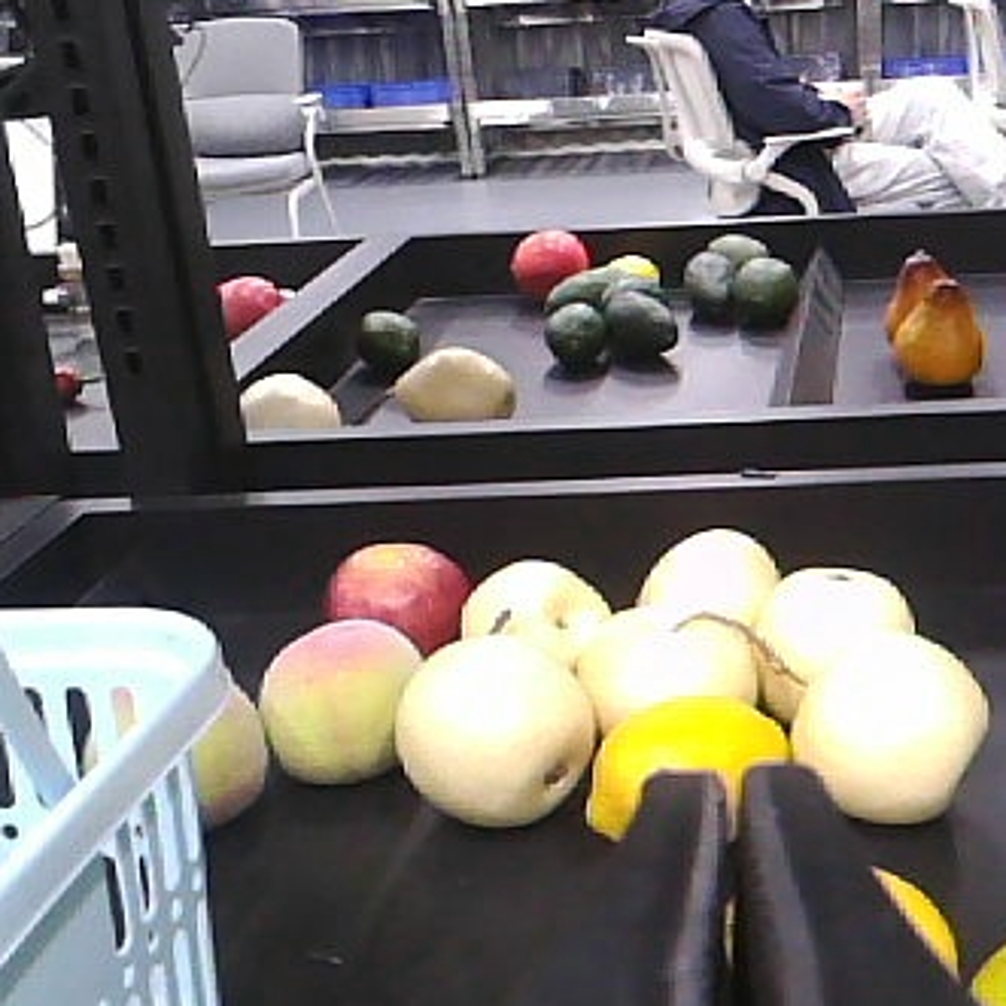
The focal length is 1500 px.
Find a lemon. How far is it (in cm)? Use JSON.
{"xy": [688, 733], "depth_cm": 61.6}
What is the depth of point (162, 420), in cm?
89.4
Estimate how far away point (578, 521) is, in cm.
86.8
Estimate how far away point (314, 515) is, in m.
0.875
